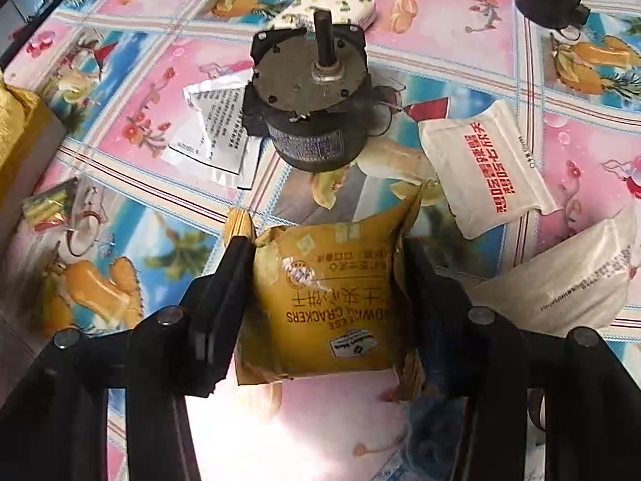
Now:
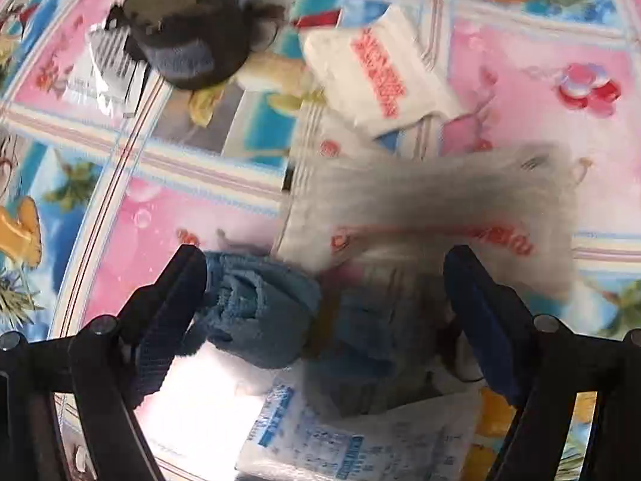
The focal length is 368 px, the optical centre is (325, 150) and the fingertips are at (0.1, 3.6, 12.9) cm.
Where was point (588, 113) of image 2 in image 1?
out of view
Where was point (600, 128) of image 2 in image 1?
out of view
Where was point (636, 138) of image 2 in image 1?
out of view
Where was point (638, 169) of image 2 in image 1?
out of view
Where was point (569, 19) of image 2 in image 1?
[637, 110]
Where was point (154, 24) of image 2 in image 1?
[300, 115]
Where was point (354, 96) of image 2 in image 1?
[470, 191]
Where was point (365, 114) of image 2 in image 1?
[480, 209]
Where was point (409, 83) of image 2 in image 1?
[515, 180]
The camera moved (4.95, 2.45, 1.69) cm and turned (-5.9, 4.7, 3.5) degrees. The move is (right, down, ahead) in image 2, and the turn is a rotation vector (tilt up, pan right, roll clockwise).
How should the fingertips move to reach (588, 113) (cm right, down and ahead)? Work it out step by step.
Match in image 1: out of view, so can't triangulate
Depth by eye ≈ 16.9 cm
Right of the camera ≈ 14.9 cm
Down from the camera ≈ -2.1 cm
From the fingertips = (right, down, depth) − fingertips = (14.9, -2.1, 16.9) − (0.1, 3.6, 12.9) = (14.8, -5.7, 4.0) cm
Would the fingertips close on that exact spot? no
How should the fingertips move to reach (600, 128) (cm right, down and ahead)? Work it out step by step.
Match in image 1: out of view, so can't triangulate
Depth by eye ≈ 16.4 cm
Right of the camera ≈ 15.4 cm
Down from the camera ≈ -1.3 cm
From the fingertips = (right, down, depth) − fingertips = (15.4, -1.3, 16.4) − (0.1, 3.6, 12.9) = (15.3, -4.9, 3.5) cm
Would the fingertips close on that exact spot? no
